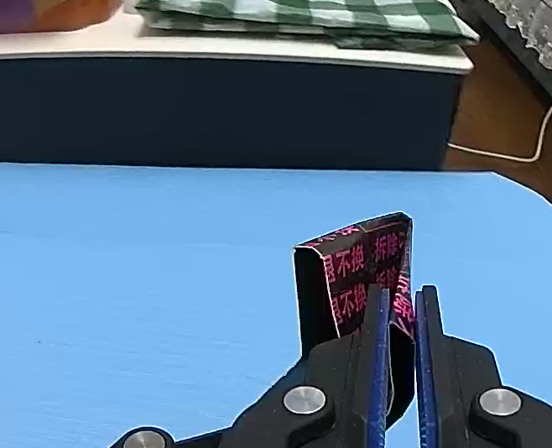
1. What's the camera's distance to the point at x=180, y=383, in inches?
10.9 inches
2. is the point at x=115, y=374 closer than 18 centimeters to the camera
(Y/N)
N
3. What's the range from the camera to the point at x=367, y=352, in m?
0.091 meters
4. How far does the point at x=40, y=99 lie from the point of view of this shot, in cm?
37.6 centimeters
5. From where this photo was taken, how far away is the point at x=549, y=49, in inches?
42.1 inches
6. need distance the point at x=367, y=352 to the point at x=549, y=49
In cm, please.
124.8 centimeters
